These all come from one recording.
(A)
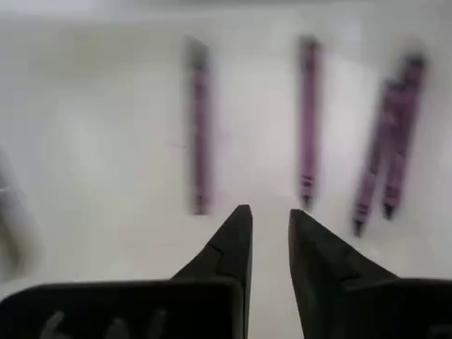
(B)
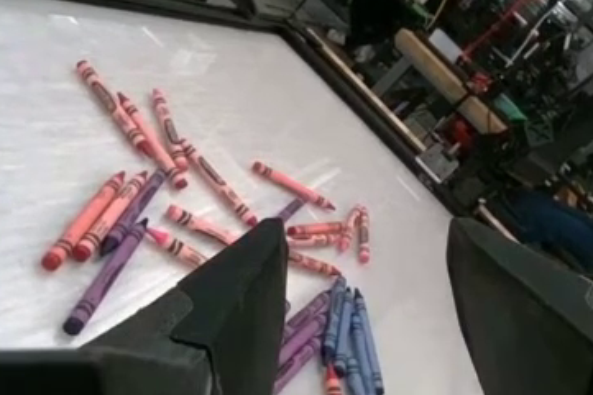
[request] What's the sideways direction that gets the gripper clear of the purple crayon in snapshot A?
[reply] Left
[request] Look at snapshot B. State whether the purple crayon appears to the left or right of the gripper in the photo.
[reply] Left
